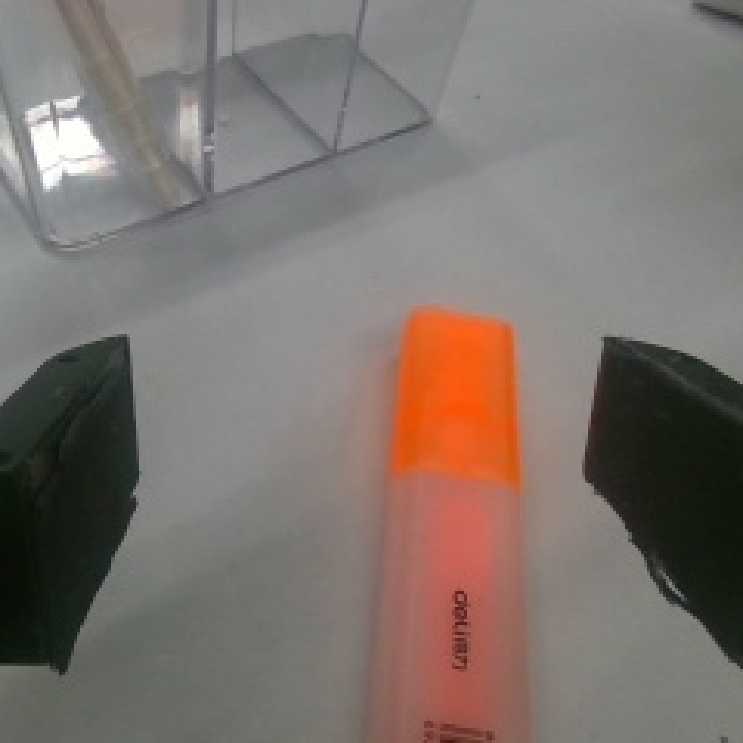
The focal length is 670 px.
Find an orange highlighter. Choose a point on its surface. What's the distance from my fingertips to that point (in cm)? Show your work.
Where the fingertips would meet: pixel (354, 383), depth ≈ 11.2 cm
Orange highlighter: pixel (450, 524), depth ≈ 11.6 cm
Ahead = object depth - fingertip depth = 11.6 - 11.2 = 0.4 cm
Right of the fingertips ≈ 1.7 cm
Down from the fingertips ≈ 2.4 cm
Total distance = √(ahead² + right² + down²) = √(0.4² + 1.7² + 2.4²) = 3.0 cm
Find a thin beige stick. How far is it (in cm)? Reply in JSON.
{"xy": [116, 100], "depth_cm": 13.9}
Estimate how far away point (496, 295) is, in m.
0.171
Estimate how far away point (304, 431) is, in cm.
14.2
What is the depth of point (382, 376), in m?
0.153
